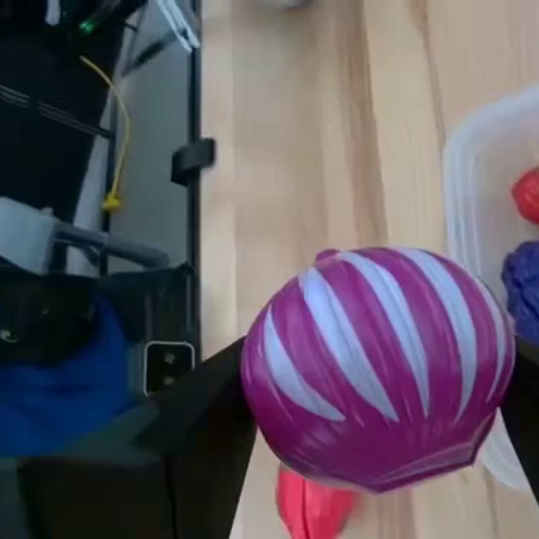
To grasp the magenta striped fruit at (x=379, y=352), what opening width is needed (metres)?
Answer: Roughly 0.045 m.
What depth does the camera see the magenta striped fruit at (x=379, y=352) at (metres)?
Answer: Depth: 0.075 m.
